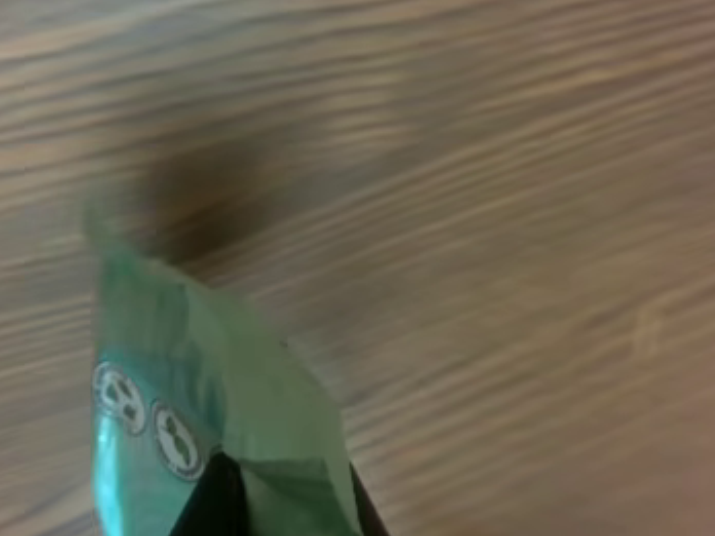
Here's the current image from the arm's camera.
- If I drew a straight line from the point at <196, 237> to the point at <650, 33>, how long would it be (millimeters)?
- 194 mm.
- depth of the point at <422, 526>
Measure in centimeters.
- 30.3 cm.
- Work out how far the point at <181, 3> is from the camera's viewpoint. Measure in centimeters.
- 22.3 cm.
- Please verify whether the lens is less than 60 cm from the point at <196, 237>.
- Yes.
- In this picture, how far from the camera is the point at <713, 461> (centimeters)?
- 33.5 cm.
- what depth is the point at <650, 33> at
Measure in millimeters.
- 272 mm.
